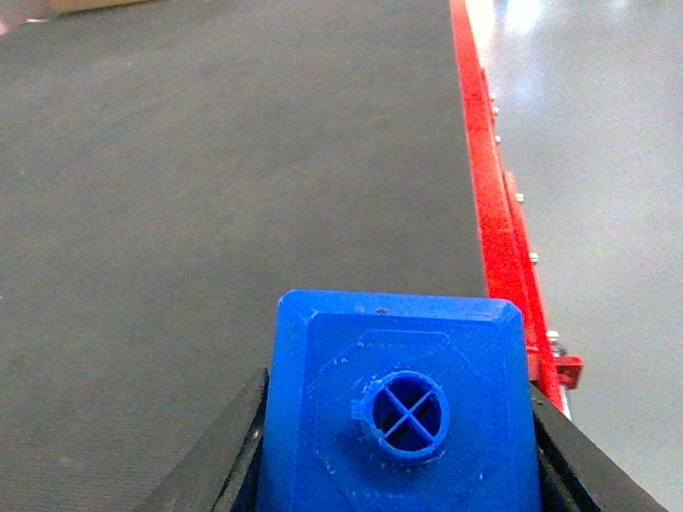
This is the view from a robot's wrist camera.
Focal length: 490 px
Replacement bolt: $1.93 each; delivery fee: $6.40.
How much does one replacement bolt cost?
$1.93
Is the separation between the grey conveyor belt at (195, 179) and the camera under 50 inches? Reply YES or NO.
YES
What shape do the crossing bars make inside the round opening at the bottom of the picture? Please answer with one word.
Cross
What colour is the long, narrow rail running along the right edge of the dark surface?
Bright red
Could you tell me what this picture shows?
A blue piece with a round hole sits in front of a wide dark grey belt-like surface edged by a red rail, with a shiny grey floor to the right.
